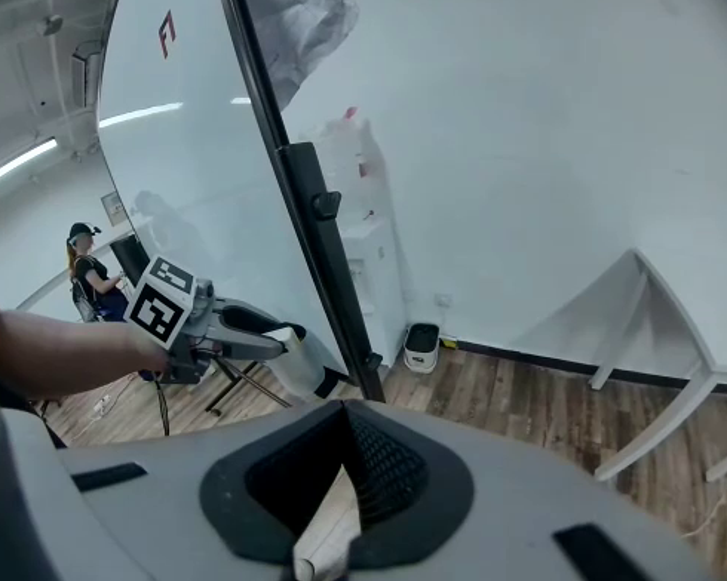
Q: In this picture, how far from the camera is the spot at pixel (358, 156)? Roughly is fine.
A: 93 cm.
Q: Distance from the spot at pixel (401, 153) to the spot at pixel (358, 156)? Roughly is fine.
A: 19 cm.
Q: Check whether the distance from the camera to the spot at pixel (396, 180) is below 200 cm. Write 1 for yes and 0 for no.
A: 1
